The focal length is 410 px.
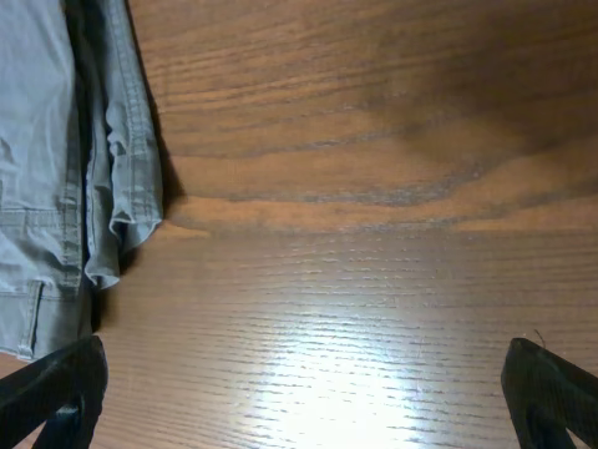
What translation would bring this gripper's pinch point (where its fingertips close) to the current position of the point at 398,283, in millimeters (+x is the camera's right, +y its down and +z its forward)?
(51, -4, 114)

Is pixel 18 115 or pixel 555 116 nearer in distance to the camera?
pixel 555 116

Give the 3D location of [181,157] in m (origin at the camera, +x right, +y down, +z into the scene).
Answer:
(-0.075, -0.042, 0.258)

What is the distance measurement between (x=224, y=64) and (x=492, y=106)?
0.502 feet

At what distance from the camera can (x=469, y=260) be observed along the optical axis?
195 mm

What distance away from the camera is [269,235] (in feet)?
0.773

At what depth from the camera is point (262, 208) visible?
0.778ft

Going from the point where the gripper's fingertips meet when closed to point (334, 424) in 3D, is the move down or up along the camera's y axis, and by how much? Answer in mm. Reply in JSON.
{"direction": "down", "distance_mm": 76}

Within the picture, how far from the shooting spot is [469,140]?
194mm

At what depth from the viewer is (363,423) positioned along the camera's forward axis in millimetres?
217

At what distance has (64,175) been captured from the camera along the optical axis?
0.274 metres

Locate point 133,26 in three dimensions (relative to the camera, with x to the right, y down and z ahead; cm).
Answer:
(-11.1, -13.3, 27.0)

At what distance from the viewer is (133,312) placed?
27.6cm

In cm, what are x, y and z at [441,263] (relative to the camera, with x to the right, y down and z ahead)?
(7.1, 2.0, 20.0)

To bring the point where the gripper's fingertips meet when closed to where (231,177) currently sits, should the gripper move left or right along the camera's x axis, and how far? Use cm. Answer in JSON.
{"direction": "left", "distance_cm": 4.2}

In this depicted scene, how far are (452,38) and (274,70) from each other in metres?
0.096

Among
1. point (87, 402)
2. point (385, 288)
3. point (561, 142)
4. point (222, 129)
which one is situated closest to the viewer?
point (87, 402)

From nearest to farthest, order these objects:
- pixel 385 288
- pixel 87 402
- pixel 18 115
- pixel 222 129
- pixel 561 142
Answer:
1. pixel 87 402
2. pixel 561 142
3. pixel 385 288
4. pixel 222 129
5. pixel 18 115

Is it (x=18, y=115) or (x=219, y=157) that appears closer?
(x=219, y=157)

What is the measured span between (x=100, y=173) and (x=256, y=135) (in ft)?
0.370

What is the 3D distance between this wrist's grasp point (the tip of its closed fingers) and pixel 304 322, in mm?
135

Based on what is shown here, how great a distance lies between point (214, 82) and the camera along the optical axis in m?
0.247

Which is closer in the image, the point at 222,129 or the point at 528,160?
the point at 528,160

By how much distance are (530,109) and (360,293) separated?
12.1cm

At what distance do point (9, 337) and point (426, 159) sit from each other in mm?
299

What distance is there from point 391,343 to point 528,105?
13.3 cm

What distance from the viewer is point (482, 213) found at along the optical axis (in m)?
0.192
